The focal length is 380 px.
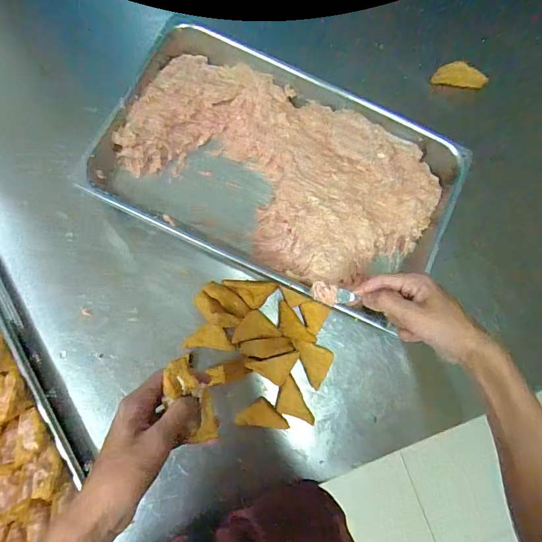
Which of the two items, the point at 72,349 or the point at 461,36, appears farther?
the point at 461,36

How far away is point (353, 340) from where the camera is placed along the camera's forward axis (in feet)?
1.995

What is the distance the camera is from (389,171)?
0.610 m

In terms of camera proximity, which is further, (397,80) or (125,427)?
(397,80)

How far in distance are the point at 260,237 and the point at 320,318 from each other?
0.156m

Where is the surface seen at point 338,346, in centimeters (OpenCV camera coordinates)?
(10.9, 12.2, 61.1)

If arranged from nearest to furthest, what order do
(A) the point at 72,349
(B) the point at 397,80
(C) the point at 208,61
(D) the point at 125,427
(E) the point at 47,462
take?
(D) the point at 125,427 → (E) the point at 47,462 → (A) the point at 72,349 → (C) the point at 208,61 → (B) the point at 397,80

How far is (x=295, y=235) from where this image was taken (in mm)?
578

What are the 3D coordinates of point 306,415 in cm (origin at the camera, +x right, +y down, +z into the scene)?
(5.2, 21.3, 56.0)

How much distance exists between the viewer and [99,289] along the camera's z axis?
0.599 meters

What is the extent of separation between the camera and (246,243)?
0.601m

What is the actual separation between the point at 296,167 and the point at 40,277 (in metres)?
0.443

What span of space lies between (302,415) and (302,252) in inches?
9.50

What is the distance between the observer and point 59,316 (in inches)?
23.07

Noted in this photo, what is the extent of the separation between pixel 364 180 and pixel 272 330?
28.0cm

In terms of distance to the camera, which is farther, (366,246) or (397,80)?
(397,80)

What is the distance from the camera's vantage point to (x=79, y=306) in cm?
59.1

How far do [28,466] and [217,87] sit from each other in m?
0.633

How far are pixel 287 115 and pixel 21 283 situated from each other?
19.97 inches

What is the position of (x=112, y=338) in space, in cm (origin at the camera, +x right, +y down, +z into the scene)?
(-24.6, 10.5, 58.7)

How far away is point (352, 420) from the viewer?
59.9 centimetres

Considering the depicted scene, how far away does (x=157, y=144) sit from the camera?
0.597 metres

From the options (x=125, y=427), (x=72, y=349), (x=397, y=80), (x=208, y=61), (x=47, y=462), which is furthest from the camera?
(x=397, y=80)
